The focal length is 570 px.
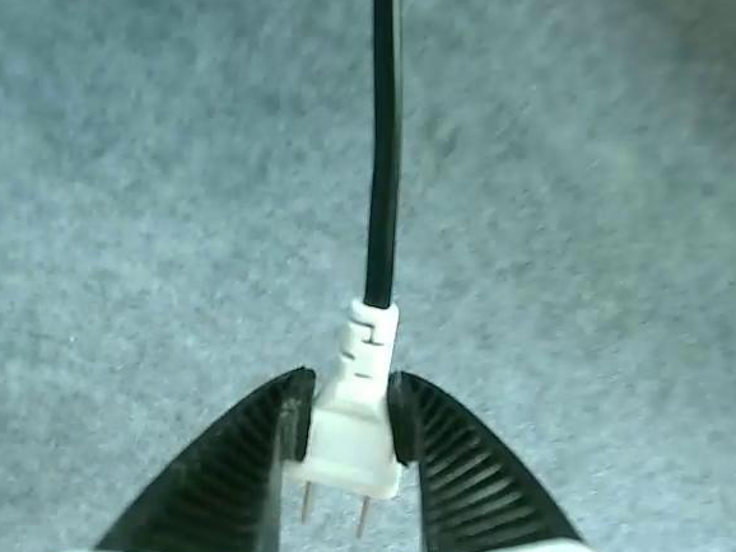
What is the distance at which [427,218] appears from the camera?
20.8 centimetres

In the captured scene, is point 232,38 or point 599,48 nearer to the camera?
point 232,38

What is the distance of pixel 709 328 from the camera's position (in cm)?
26.8

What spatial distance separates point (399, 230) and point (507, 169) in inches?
1.90

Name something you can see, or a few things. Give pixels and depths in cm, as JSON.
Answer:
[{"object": "two-prong plug", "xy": [348, 449], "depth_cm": 11.4}]

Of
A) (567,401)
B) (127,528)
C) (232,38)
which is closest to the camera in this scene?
(127,528)

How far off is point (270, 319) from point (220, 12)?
0.096 m

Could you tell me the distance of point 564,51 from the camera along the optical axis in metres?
0.211

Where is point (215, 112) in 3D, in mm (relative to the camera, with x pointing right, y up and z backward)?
(-46, 50, -178)

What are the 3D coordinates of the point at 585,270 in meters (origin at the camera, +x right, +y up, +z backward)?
(0.090, 0.002, -0.236)

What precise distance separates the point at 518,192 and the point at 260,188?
9.7cm

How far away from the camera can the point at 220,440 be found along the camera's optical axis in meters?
0.099

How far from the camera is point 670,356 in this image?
0.863 feet

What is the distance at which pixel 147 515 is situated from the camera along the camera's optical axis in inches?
3.21

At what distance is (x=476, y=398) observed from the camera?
0.232 metres

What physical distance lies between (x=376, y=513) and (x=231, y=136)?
0.495 feet

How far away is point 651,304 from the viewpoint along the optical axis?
0.253 metres

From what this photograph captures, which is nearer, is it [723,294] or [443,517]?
[443,517]
